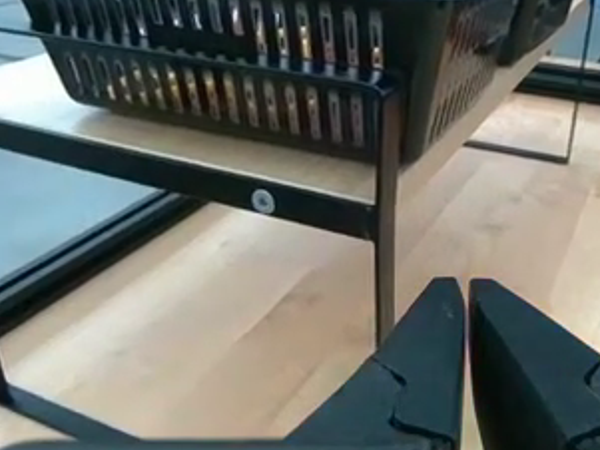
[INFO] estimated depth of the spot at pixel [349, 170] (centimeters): 18.9
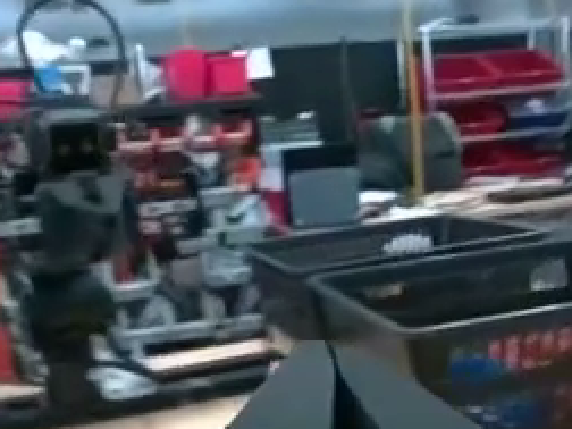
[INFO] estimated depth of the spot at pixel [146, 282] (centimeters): 241.9
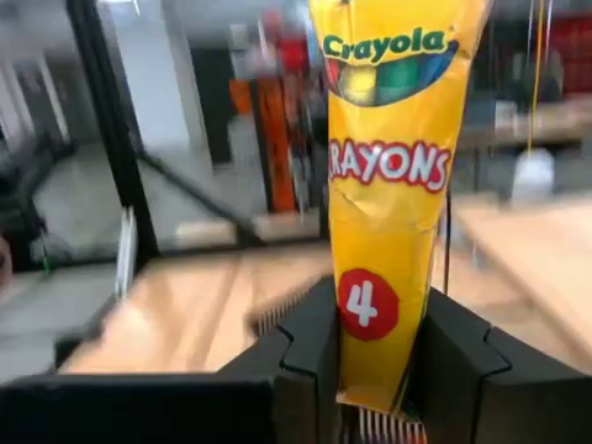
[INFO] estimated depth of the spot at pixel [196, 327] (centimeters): 57.3
